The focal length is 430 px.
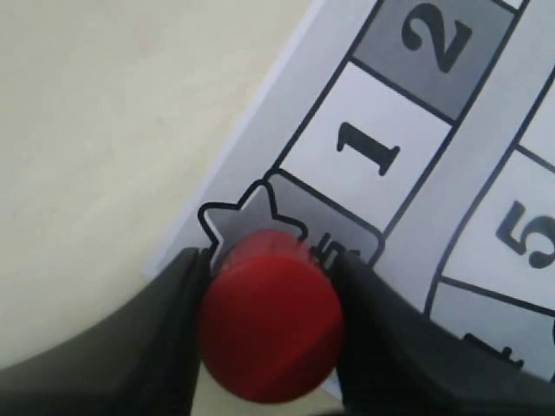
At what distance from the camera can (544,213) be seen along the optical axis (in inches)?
5.97

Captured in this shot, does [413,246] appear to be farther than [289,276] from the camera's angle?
Yes

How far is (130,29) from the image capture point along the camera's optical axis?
0.497ft

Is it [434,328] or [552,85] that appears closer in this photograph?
[434,328]

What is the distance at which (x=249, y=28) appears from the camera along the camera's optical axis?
0.498ft

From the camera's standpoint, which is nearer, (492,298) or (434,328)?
(434,328)

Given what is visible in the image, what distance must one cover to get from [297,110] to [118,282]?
8.7 centimetres

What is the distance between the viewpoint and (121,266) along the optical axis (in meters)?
0.150

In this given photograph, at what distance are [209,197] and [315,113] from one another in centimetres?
4.8

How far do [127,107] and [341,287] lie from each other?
9.8 cm

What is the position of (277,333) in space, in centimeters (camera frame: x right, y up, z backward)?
(0.0, -3.3, -9.7)

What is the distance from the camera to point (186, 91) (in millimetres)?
151

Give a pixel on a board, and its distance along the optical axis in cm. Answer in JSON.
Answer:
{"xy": [408, 146], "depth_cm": 15.2}

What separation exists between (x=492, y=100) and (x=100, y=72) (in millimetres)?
138

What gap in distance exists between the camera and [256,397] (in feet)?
0.320

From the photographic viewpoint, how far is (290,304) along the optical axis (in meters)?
0.097

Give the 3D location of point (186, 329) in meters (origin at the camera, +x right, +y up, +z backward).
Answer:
(-0.019, -0.030, -0.091)

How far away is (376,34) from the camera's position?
15.2 cm
